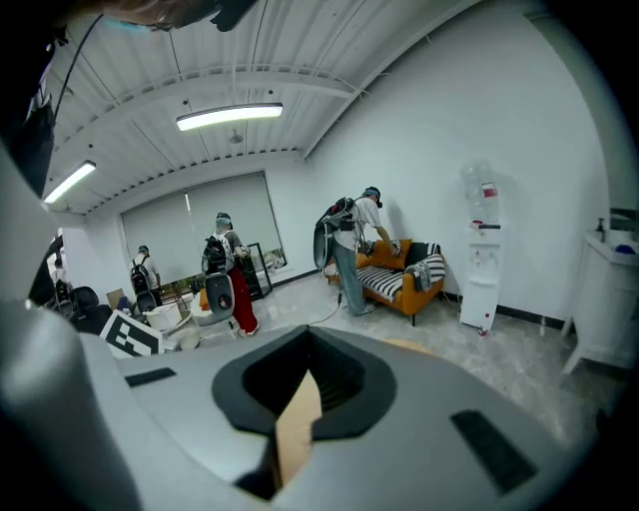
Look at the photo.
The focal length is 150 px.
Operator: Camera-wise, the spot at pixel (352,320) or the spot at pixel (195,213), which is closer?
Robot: the spot at pixel (352,320)
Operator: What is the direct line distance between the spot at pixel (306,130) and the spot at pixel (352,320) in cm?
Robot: 308 centimeters
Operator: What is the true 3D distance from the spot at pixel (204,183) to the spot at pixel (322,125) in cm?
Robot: 246 centimeters
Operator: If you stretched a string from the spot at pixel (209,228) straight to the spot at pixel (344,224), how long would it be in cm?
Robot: 273 centimeters
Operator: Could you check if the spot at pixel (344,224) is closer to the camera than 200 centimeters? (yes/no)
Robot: yes
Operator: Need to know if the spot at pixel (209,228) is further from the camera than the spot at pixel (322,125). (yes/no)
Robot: yes
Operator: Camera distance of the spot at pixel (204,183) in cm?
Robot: 245 centimeters
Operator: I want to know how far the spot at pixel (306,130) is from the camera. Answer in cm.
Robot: 224 centimeters
